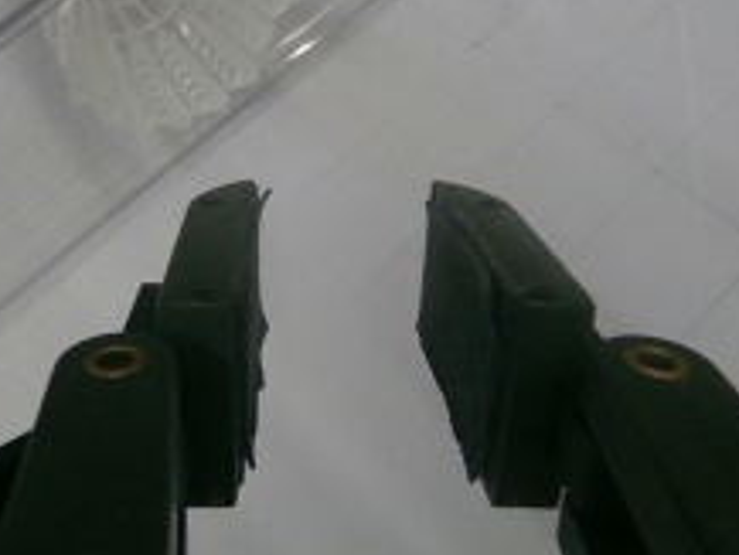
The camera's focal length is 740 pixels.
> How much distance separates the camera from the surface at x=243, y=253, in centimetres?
8.9 cm
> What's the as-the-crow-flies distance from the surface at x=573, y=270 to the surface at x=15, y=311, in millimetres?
144 mm
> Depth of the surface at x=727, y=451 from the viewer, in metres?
0.066 m
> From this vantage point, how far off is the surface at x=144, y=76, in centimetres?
21.1 cm
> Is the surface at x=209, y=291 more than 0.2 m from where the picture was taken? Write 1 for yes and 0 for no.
0
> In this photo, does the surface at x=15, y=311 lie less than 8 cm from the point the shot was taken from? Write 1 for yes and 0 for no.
0
